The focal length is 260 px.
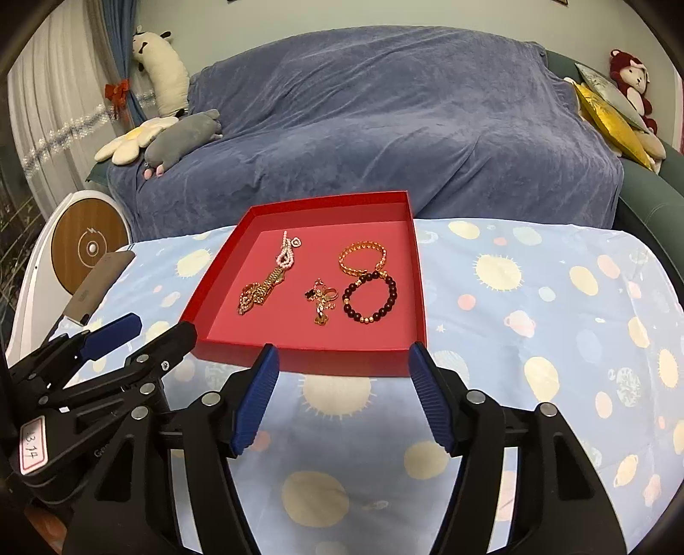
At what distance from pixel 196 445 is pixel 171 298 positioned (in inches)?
13.88

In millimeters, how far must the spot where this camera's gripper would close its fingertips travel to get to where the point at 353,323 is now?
134

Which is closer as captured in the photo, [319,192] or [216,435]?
[216,435]

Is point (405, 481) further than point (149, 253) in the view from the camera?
No

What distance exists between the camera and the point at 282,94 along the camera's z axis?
0.972 m

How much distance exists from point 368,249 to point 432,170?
506mm

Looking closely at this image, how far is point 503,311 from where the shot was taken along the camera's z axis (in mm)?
240

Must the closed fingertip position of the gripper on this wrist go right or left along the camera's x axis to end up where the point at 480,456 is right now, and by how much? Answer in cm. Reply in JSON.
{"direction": "right", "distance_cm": 3.4}

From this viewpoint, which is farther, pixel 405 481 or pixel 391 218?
pixel 391 218

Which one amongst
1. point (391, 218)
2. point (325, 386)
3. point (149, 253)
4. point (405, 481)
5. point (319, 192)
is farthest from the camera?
point (319, 192)

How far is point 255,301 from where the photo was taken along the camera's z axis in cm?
30.1

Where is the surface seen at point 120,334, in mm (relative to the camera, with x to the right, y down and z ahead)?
(-158, 41, 135)

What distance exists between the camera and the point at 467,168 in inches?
26.48

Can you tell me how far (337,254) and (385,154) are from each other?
19.78 inches

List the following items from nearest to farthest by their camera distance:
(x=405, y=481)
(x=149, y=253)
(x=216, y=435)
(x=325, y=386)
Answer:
(x=216, y=435), (x=405, y=481), (x=325, y=386), (x=149, y=253)

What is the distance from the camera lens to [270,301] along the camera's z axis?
0.994 feet

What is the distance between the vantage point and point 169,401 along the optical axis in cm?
21.6

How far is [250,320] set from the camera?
28.5 centimetres

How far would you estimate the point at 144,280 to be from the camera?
1.235 feet

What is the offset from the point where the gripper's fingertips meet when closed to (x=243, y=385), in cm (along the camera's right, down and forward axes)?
(-3.6, 0.2, -4.6)

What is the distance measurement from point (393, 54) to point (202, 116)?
95.3 centimetres

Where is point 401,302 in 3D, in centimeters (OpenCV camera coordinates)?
(6.2, 2.6, 26.9)

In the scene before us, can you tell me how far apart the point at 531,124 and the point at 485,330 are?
3.199ft

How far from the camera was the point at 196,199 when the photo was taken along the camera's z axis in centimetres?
86.5

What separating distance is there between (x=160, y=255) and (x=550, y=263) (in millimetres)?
658

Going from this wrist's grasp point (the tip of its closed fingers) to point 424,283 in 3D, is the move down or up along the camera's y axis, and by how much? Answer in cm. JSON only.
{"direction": "up", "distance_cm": 2.9}

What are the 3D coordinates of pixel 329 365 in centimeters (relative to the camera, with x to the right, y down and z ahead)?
(-1.1, 7.3, 20.9)
